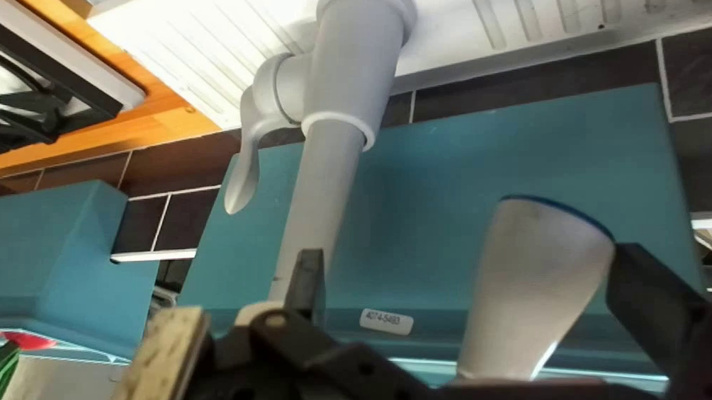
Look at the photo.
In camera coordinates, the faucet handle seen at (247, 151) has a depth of thirty centimetres.
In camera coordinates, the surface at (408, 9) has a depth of twenty-eight centimetres.
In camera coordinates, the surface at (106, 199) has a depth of forty-four centimetres.
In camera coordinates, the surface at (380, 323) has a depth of twenty-two centimetres.
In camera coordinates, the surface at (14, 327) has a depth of thirty-seven centimetres.
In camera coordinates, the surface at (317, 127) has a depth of twenty-five centimetres.
